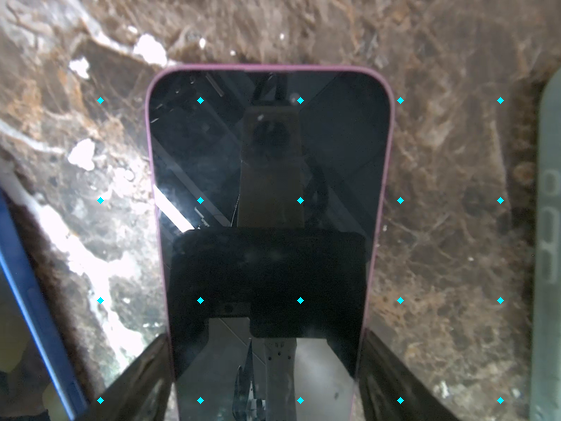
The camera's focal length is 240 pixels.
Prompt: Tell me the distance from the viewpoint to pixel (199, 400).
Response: 9.5 centimetres.

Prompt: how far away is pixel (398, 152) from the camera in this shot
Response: 8.2 centimetres.

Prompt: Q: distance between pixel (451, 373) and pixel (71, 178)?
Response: 16.5 centimetres.

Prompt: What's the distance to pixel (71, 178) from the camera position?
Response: 7.7 centimetres.

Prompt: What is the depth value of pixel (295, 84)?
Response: 7.3 centimetres.

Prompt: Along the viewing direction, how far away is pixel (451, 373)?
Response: 10.6 centimetres.

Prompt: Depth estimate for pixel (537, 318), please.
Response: 9.9 centimetres.

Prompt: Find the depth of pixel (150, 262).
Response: 8.6 centimetres.

